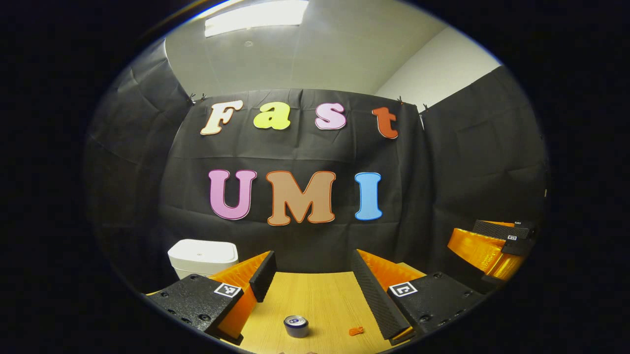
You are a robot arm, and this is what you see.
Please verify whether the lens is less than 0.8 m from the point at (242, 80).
no
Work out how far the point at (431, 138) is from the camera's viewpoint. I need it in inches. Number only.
27.5
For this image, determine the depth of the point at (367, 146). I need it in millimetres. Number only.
770
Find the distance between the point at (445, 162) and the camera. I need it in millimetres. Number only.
619
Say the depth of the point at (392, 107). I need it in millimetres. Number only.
822
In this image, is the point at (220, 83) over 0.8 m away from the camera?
yes
